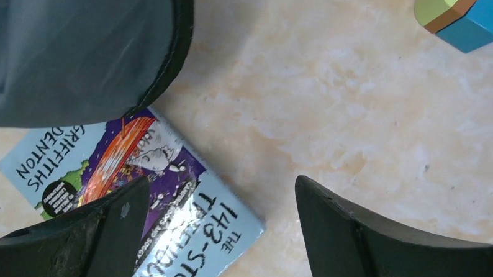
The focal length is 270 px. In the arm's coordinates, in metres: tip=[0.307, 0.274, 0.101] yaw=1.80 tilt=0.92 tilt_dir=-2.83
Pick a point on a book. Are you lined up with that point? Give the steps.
Book: pixel (69, 163)
Where the gripper would land, going straight down: (234, 172)
Gap right in the picture ≈ -0.137 m
Gap up in the picture ≈ 0.006 m
Picture right, in the arm's axes = (cos(yaw), sin(yaw)) = (cos(1.80), sin(1.80)) = (-0.227, 0.974)
Picture up, in the arm's axes = (-sin(yaw), cos(yaw)) = (-0.974, -0.227)
Move = gap right * picture right + gap up * picture up = -0.137 * (-0.227, 0.974) + 0.006 * (-0.974, -0.227) = (0.025, -0.135) m
Target = tip + move = (0.307, 0.274) + (0.025, -0.135) = (0.332, 0.139) m
Distance to move = sqrt(0.025^2 + (-0.135)^2) = 0.137 m
Lined up (within 0.02 m)? 0.137 >= 0.02, so no
